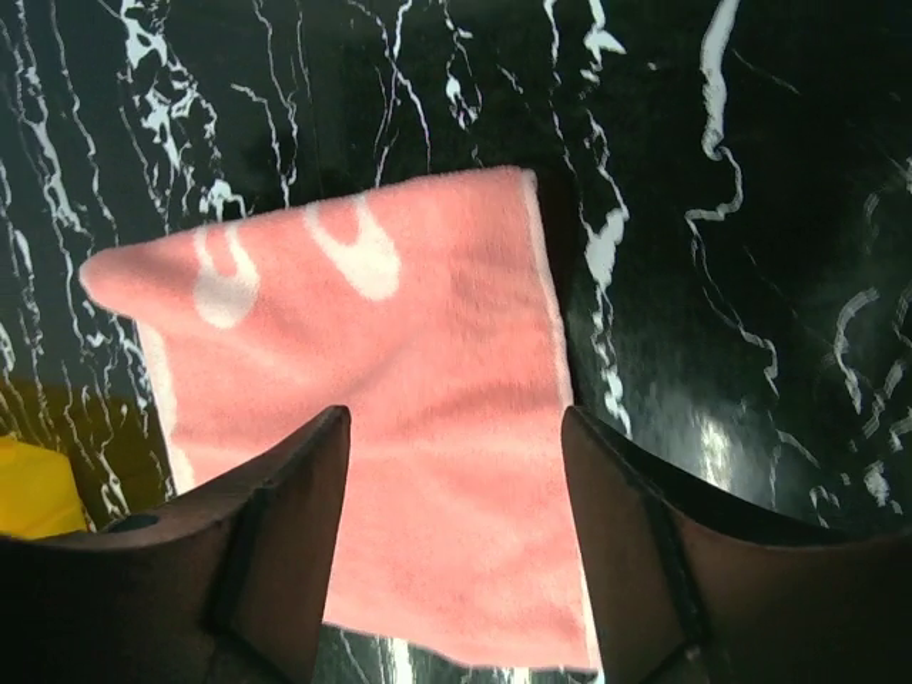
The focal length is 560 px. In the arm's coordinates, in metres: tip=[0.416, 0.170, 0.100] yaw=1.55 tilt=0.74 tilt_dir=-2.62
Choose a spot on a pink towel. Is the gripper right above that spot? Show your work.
Pink towel: pixel (401, 302)
Where the gripper would land: (543, 349)
Gap right in the picture: about -0.062 m
Gap up in the picture: about 0.015 m
Picture right, in the arm's axes = (cos(yaw), sin(yaw)) = (cos(1.55), sin(1.55)) = (0.021, 1.000)
Picture up, in the arm's axes = (-sin(yaw), cos(yaw)) = (-1.000, 0.021)
Move = gap right * picture right + gap up * picture up = -0.062 * (0.021, 1.000) + 0.015 * (-1.000, 0.021) = (-0.016, -0.062) m
Target = tip + move = (0.416, 0.170) + (-0.016, -0.062) = (0.400, 0.108) m
Distance to move = sqrt((-0.016)^2 + (-0.062)^2) = 0.064 m
Lined up (within 0.02 m)? 0.064 >= 0.02, so no
